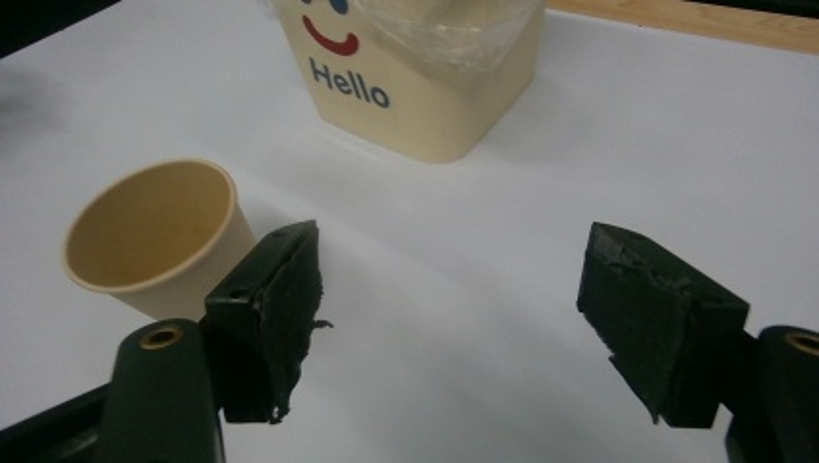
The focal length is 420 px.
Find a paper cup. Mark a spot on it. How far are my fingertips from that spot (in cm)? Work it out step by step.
Where the fingertips would meet: pixel (441, 255), depth ~ 11.2 cm
Paper cup: pixel (161, 236), depth ~ 21.9 cm
Forward = object depth - fingertip depth = 21.9 - 11.2 = 10.7 cm
Right of the fingertips ~ -13.9 cm
Down from the fingertips ~ -0.4 cm
Straight-line distance = sqrt(forward**2 + right**2 + down**2) = sqrt(10.7**2 + (-13.9)**2 + (-0.4)**2) = 17.5 cm
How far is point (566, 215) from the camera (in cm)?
25.2
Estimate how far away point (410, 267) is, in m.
0.243
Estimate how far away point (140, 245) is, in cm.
21.1
